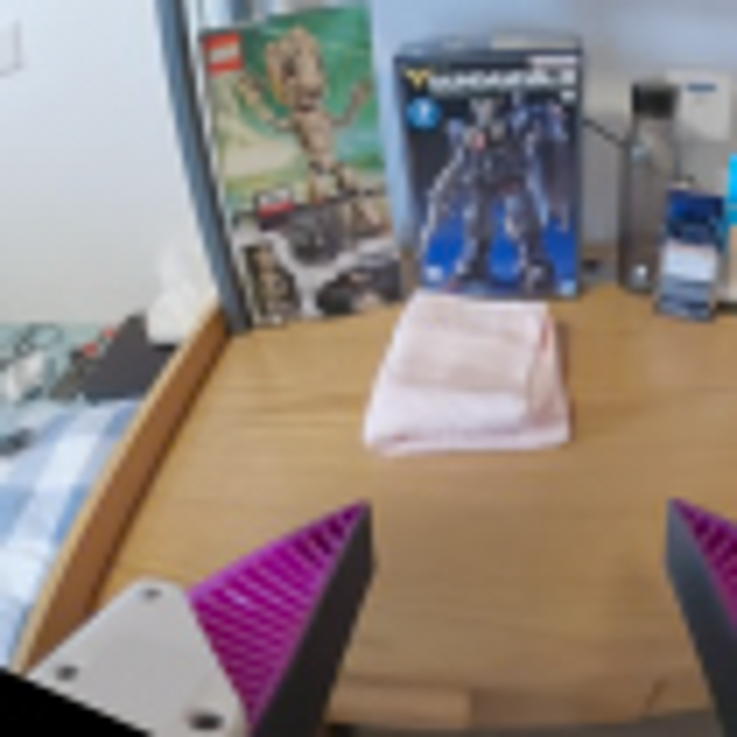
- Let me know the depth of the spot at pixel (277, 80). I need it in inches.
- 24.2 inches
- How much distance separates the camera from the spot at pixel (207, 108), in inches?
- 24.8 inches
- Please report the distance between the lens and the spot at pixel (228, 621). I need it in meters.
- 0.108 meters
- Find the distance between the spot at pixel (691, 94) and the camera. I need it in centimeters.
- 62.6 centimeters
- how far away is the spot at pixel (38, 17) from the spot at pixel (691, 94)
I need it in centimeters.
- 103.5 centimeters
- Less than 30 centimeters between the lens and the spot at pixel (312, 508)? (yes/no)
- no
